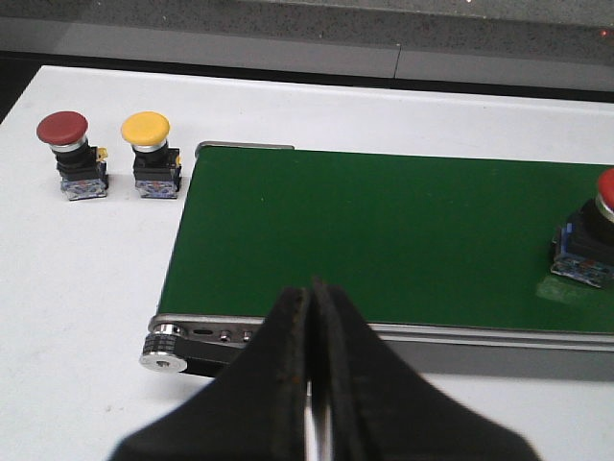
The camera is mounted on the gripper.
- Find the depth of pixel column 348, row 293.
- Roughly 12.0 inches from the viewpoint.
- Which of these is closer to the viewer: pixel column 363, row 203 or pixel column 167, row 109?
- That would be pixel column 363, row 203.
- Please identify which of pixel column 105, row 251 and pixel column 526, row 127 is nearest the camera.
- Pixel column 105, row 251 is closest.
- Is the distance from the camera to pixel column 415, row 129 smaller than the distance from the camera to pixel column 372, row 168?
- no
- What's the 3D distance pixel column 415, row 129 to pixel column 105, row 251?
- Somewhere around 13.1 inches.
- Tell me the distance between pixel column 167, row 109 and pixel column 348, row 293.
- Straight line: 12.5 inches.
